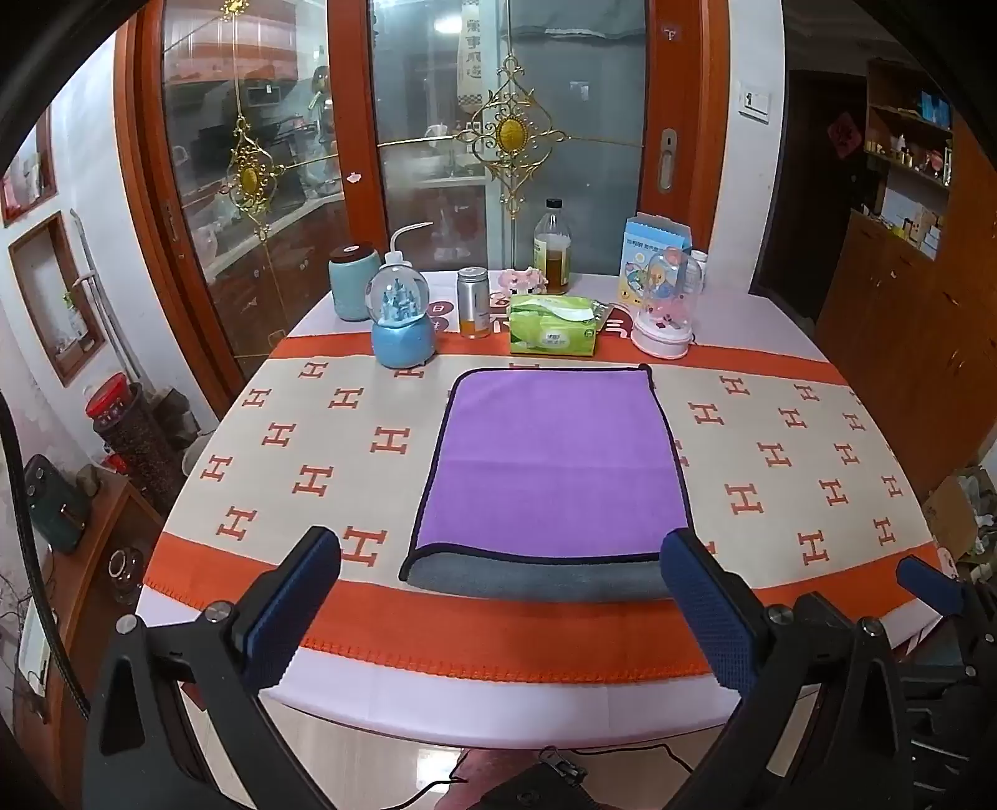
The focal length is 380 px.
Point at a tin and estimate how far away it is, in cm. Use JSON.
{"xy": [474, 303], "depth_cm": 59.9}
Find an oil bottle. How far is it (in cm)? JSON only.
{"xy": [552, 250], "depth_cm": 69.1}
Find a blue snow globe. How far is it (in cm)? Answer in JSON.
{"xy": [402, 318], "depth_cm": 54.5}
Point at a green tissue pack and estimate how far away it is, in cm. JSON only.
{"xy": [552, 324], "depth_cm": 56.0}
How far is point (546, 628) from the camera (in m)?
0.303
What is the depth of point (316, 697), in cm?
24.8
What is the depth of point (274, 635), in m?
0.068
